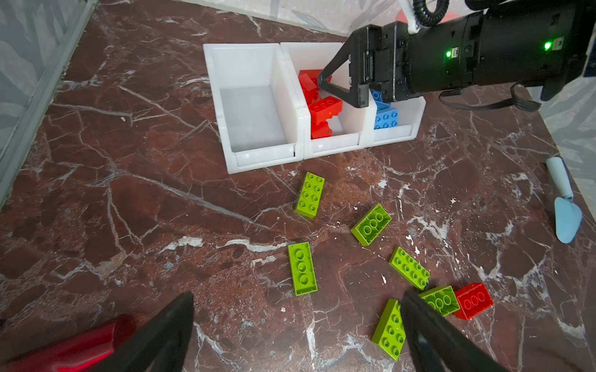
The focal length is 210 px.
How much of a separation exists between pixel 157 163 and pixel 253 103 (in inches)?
7.33

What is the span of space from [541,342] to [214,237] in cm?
56.9

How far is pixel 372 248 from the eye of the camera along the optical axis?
347mm

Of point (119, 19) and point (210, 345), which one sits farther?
point (119, 19)

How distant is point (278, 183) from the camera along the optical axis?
0.349 meters

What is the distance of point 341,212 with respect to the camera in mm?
357

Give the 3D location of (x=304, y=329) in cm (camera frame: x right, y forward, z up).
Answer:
(1.1, 28.6, -18.5)

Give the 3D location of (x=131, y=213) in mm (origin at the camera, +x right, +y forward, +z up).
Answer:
(-228, 287, -37)

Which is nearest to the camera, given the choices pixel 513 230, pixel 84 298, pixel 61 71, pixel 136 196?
pixel 84 298

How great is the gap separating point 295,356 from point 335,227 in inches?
6.88

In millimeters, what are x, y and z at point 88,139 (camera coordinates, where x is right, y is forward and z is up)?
(-308, 308, 63)

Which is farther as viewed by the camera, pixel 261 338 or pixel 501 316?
pixel 501 316

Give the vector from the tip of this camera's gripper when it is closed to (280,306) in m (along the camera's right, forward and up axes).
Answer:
(-0.021, 0.194, -0.106)

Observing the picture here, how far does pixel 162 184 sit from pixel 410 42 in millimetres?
353

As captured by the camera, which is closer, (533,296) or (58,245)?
(58,245)

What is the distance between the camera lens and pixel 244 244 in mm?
306

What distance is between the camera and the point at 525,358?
34.1 centimetres

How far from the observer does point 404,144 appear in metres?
0.442

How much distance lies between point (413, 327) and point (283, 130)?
33.8 cm

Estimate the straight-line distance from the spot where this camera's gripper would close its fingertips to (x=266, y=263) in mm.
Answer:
221

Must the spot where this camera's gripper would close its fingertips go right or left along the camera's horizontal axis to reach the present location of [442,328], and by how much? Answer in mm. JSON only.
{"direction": "right", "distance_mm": 49}

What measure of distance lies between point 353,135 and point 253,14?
0.373 meters

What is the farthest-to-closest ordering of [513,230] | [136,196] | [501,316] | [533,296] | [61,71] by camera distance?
1. [513,230]
2. [533,296]
3. [501,316]
4. [61,71]
5. [136,196]

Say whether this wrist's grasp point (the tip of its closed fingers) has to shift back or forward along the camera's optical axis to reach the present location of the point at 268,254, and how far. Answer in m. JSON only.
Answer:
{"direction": "forward", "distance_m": 0.214}

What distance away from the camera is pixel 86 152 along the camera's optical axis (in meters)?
0.301

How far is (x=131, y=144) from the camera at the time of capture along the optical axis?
12.56 inches

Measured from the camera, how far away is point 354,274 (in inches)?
12.85
